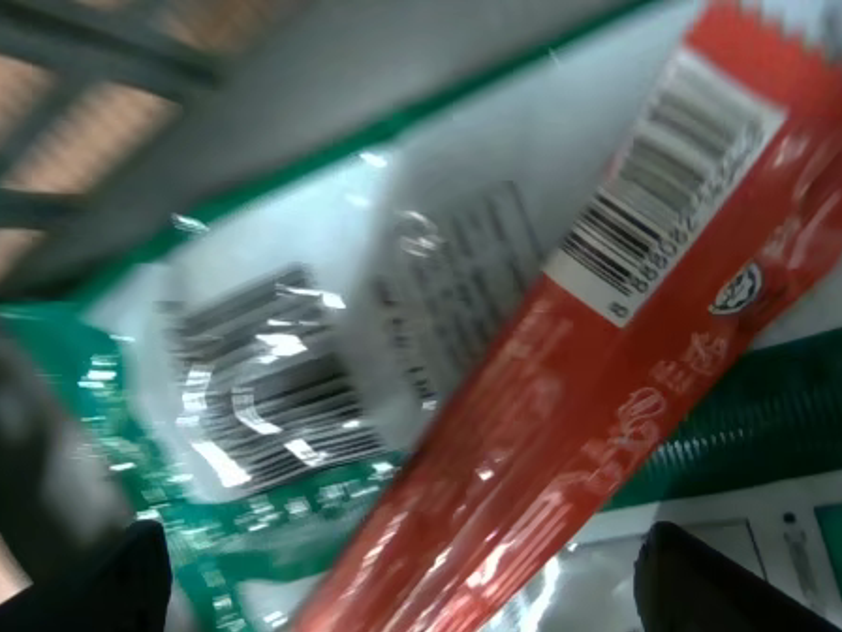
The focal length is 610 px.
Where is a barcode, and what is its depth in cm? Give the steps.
Location: (703, 130)
Edge pixels: (586, 302), (733, 81)
Apparent size = sqrt((733 - 586)^2 + (302 - 81)^2) = 265 px
Actual size ≈ 3.3 cm
Distance from the camera = focal length * actual size / apparent size = 610 * 3.3 / 265 = 7.6 cm
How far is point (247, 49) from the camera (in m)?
0.09
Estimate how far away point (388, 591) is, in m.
0.11
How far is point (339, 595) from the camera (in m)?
0.11
